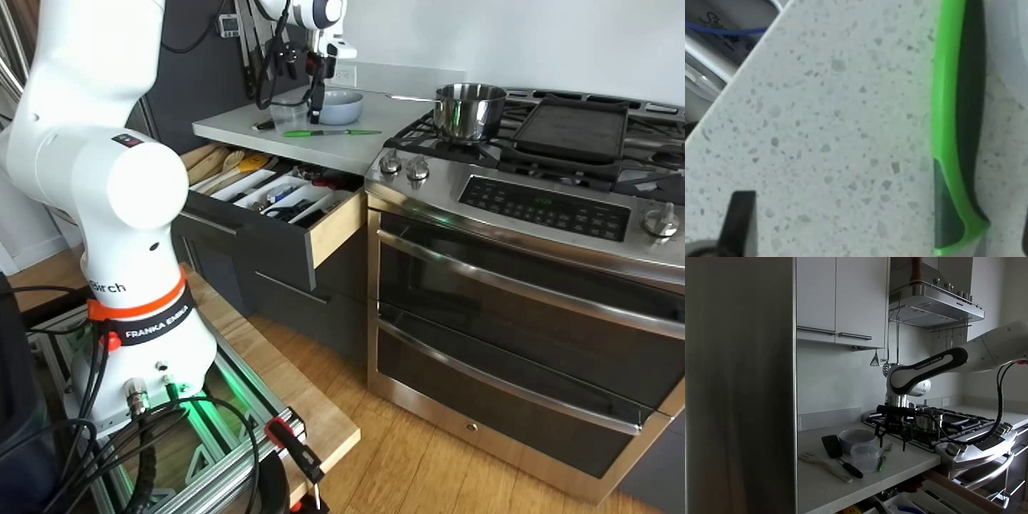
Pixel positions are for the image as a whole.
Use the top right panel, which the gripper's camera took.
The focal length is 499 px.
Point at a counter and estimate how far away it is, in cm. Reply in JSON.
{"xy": [832, 150], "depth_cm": 21.2}
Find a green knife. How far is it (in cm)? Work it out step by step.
Location: (955, 137)
Edges: (930, 137), (979, 136)
Span in pixels = sqrt((979 - 930)^2 + (137 - 136)^2) = 49 px
Real span ≈ 2.0 cm
Depth = focal length * real span / span in pixels = 499 * 2.0 / 49 = 20.4 cm
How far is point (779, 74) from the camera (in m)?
0.207
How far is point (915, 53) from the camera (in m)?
0.206
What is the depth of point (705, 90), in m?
0.354
